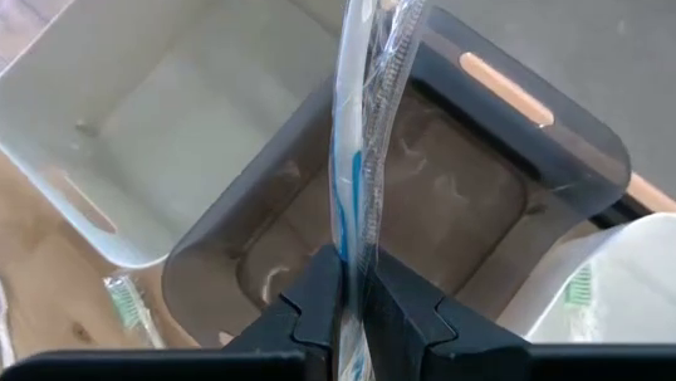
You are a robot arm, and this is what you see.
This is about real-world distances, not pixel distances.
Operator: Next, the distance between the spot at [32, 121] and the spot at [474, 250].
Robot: about 27.9 centimeters
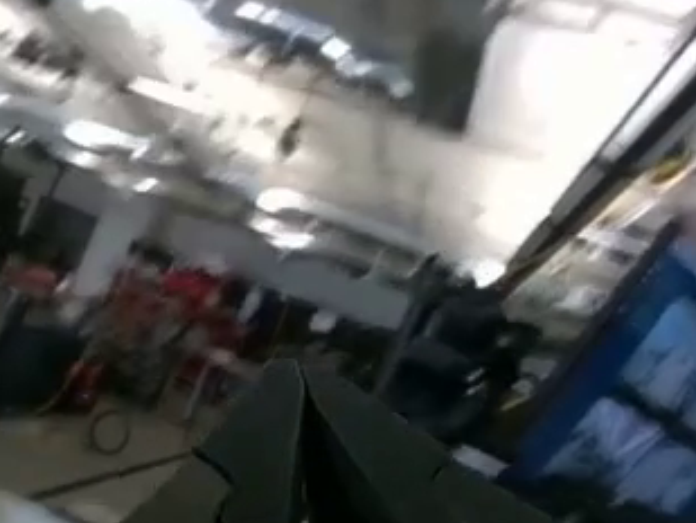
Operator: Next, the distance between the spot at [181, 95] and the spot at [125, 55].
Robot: about 42.6 centimeters
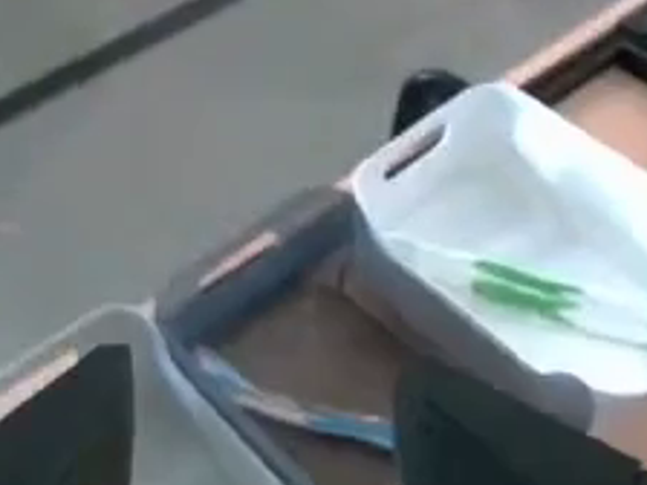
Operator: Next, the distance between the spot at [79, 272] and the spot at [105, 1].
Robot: about 77.0 centimeters
